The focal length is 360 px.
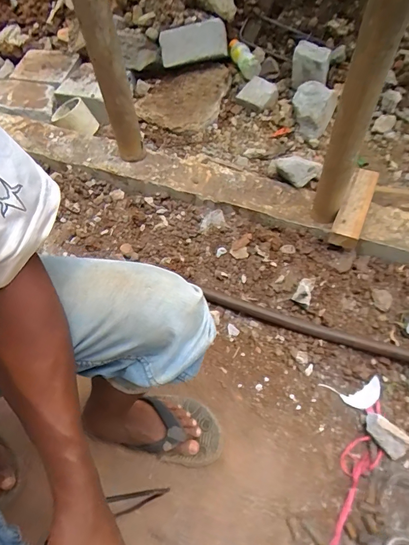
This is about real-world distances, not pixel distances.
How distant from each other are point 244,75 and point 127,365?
115.7 centimetres

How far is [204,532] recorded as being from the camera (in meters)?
0.63

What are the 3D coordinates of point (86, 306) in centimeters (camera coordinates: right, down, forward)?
(-12.1, 3.5, 37.4)

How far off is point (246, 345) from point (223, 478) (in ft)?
0.84

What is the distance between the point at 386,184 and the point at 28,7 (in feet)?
5.39

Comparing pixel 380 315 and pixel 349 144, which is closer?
pixel 349 144

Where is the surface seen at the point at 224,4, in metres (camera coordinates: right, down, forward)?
(0.067, -0.889, 1.209)

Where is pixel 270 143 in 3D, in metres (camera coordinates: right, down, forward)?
(0.200, -0.393, 1.108)

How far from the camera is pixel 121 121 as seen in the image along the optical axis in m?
0.92

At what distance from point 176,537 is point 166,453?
0.13 m

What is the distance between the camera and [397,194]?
0.96 m

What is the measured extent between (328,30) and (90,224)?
103.0 cm

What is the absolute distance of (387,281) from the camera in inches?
32.47

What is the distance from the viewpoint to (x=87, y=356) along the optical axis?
0.40 metres

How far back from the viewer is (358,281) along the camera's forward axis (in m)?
0.82

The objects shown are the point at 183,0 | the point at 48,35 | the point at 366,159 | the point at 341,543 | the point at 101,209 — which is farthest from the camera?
the point at 48,35

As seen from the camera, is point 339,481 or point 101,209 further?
point 101,209

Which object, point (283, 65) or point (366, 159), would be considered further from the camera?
point (283, 65)

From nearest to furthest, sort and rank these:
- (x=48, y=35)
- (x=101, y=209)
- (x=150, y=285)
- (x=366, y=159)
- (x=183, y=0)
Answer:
1. (x=150, y=285)
2. (x=101, y=209)
3. (x=366, y=159)
4. (x=183, y=0)
5. (x=48, y=35)

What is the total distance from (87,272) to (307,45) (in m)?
1.22

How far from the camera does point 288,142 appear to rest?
108.3cm

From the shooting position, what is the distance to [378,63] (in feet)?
1.76

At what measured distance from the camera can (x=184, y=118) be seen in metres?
1.15
